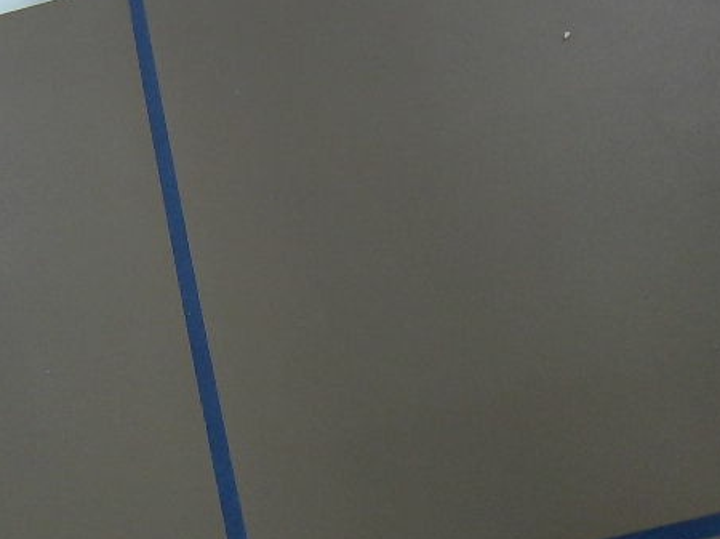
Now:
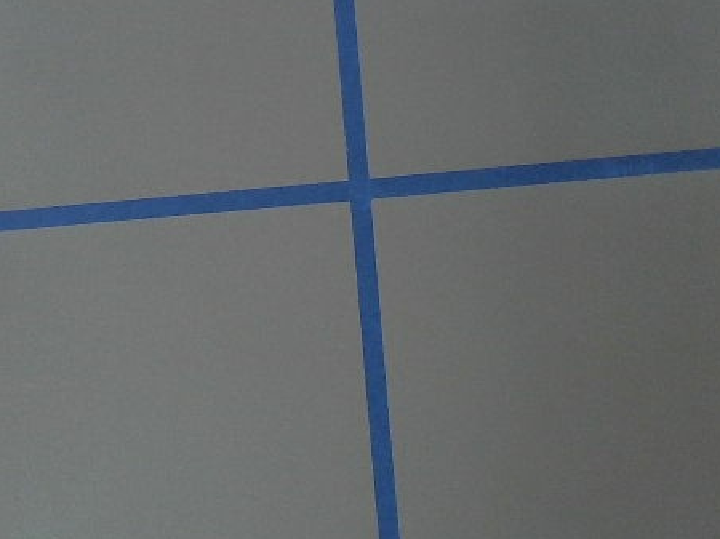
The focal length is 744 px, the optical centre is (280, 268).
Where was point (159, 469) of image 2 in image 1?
out of view
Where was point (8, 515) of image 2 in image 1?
out of view
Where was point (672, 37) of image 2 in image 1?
[527, 435]
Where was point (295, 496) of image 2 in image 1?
out of view
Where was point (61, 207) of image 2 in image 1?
out of view
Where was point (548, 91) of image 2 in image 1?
[420, 504]
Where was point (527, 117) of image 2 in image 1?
[405, 533]
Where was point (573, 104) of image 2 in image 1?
[447, 514]
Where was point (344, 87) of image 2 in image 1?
[228, 524]
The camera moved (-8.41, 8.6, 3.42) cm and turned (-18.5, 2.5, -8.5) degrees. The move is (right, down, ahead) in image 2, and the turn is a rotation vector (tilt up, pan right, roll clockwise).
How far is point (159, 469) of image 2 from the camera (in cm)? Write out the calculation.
Match in image 1: out of view, so can't triangulate
Depth ≈ 36.7 cm
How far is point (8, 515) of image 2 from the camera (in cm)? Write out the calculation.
Match in image 1: out of view, so can't triangulate
Depth ≈ 37.1 cm
